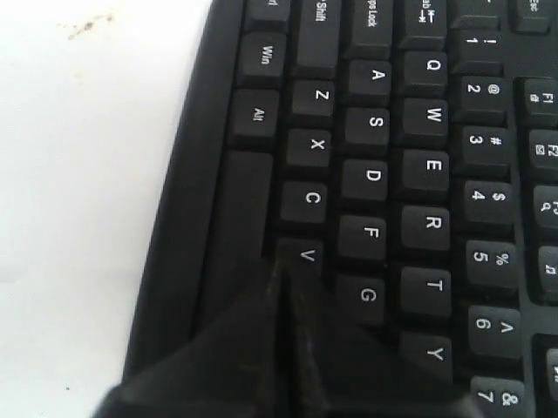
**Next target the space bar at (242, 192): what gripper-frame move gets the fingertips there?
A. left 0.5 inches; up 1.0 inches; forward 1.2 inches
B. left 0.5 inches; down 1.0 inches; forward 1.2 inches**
A

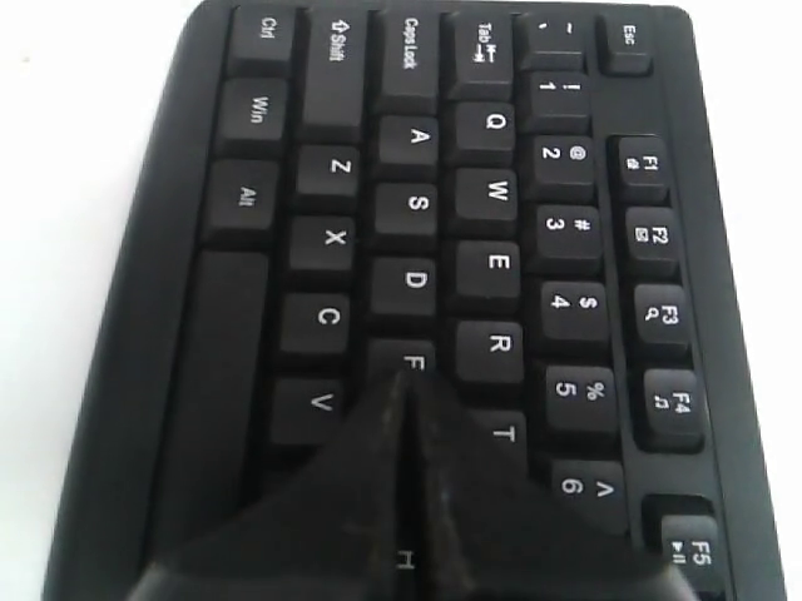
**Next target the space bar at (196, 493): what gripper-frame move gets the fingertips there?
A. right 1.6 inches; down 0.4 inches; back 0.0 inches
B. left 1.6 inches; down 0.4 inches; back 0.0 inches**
B

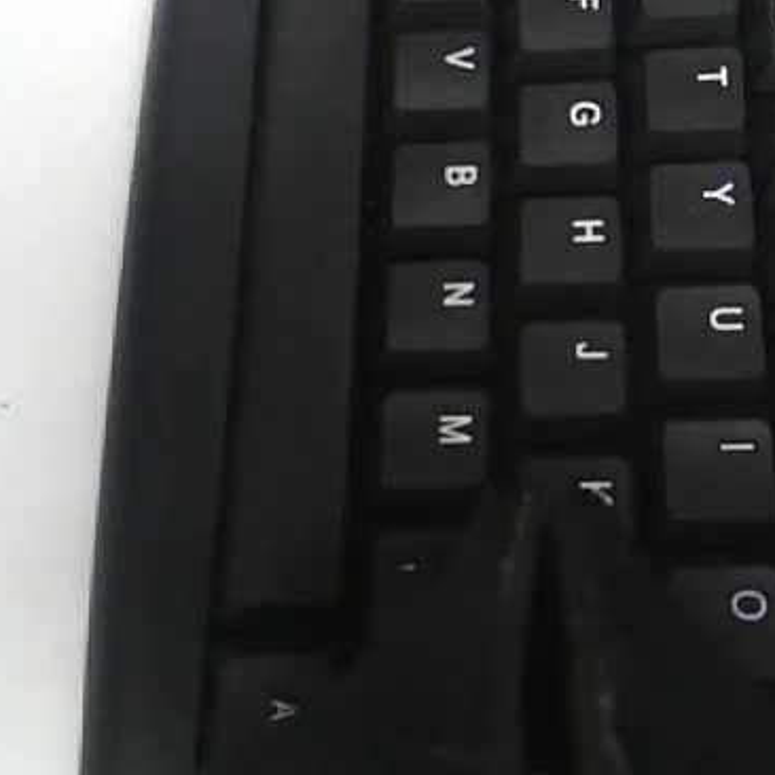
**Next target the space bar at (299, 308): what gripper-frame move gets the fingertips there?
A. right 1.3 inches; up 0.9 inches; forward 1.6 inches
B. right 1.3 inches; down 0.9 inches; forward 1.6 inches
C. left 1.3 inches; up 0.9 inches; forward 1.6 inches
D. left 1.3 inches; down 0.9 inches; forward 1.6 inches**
C

